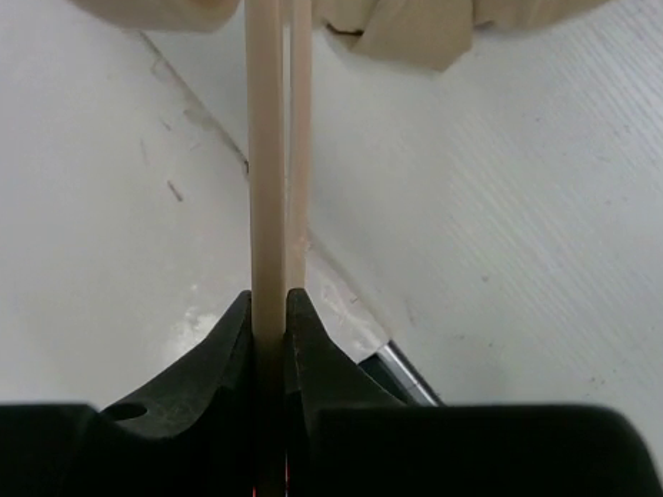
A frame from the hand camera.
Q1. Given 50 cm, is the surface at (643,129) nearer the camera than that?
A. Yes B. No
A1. A

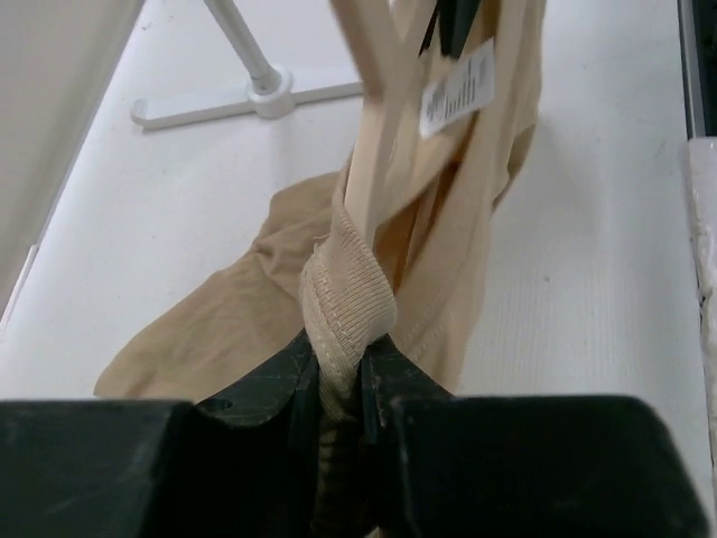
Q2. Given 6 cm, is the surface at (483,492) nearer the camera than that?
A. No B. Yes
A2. B

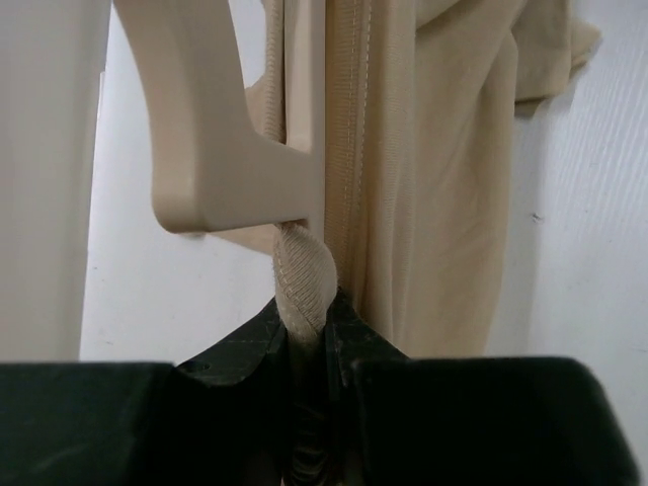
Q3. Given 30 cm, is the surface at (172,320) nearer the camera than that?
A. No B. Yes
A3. A

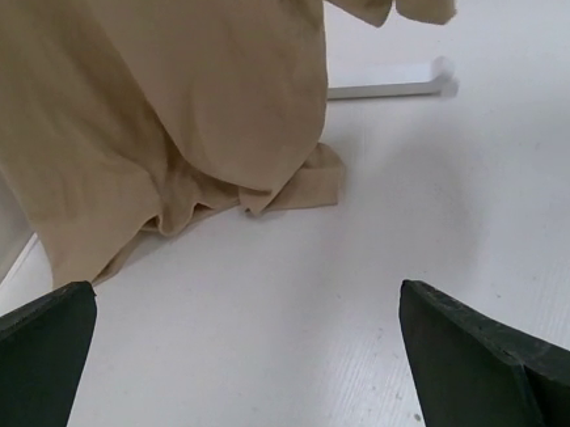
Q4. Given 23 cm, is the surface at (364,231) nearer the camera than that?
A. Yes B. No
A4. B

